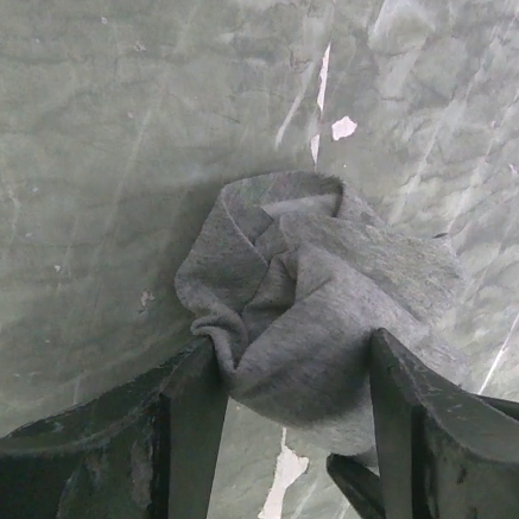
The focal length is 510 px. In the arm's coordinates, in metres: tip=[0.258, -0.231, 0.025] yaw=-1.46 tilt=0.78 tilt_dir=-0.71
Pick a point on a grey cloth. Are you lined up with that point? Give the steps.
Grey cloth: at (299, 276)
Where the gripper would land if it went straight down: (297, 334)
Gap right in the image ≈ -0.001 m
Gap up in the image ≈ 0.018 m
Image right, in the arm's axes = (cos(yaw), sin(yaw)) = (cos(-1.46), sin(-1.46)) = (0.111, -0.994)
Image up, in the arm's axes = (-sin(yaw), cos(yaw)) = (0.994, 0.111)
Move = gap right × image right + gap up × image up = -0.001 × (0.111, -0.994) + 0.018 × (0.994, 0.111) = (0.018, 0.003) m
New position = tip + move = (0.258, -0.231) + (0.018, 0.003) = (0.276, -0.228) m
Distance to move = √(0.018² + 0.003²) = 0.018 m
Lined up (within 0.02 m)? 0.018 < 0.02, so yes
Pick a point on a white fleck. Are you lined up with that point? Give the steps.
White fleck: at (346, 125)
Where the gripper would land if it went straight down: (297, 334)
Gap right in the image ≈ 0.024 m
Gap up in the image ≈ 0.056 m
Image right, in the arm's axes = (cos(yaw), sin(yaw)) = (cos(-1.46), sin(-1.46)) = (0.111, -0.994)
Image up, in the arm's axes = (-sin(yaw), cos(yaw)) = (0.994, 0.111)
Move = gap right × image right + gap up × image up = 0.024 × (0.111, -0.994) + 0.056 × (0.994, 0.111) = (0.058, -0.018) m
New position = tip + move = (0.258, -0.231) + (0.058, -0.018) = (0.316, -0.249) m
Distance to move = √(0.058² + (-0.018)²) = 0.061 m
Lined up (within 0.02 m)? 0.061 ≥ 0.02, so no
